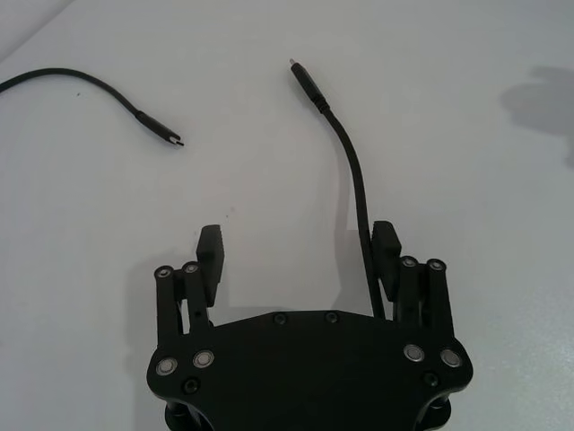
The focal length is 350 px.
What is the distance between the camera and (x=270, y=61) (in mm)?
225

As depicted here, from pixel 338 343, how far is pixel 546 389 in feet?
0.36

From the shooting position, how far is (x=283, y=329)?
0.10 m

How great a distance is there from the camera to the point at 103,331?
189 millimetres

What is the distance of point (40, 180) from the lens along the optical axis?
227mm

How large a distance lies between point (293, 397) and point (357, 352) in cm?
2.1

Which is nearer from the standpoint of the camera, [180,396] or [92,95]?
[180,396]

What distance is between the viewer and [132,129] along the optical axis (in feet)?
0.73

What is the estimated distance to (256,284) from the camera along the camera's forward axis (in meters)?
0.18

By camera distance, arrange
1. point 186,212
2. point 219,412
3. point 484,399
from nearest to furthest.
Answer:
point 219,412, point 484,399, point 186,212

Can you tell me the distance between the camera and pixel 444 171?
17.9cm

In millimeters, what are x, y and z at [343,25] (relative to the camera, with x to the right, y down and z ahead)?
(37, -122, 224)

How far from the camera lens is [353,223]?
17.9 cm

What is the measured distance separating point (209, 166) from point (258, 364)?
137mm

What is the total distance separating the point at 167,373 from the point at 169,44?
22.9 cm

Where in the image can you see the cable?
(354, 171)

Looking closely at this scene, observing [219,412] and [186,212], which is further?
[186,212]

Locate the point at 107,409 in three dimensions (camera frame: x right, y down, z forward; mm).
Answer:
(-89, 96, 174)
